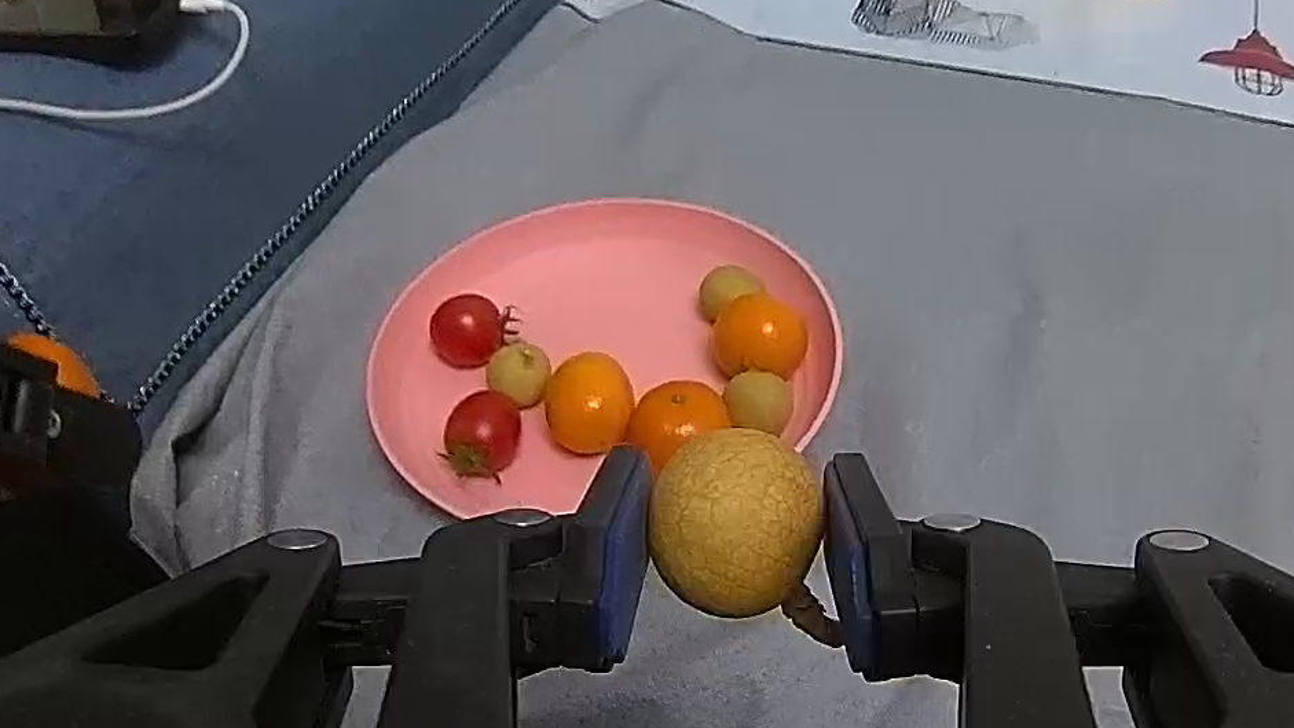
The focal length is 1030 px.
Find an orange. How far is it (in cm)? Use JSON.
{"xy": [585, 402], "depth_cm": 38.9}
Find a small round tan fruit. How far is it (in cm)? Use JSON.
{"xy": [737, 519], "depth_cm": 12.5}
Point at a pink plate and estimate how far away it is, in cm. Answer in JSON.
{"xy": [608, 277], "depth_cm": 47.8}
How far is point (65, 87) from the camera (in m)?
0.371
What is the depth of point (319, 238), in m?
0.478
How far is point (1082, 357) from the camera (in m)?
0.433
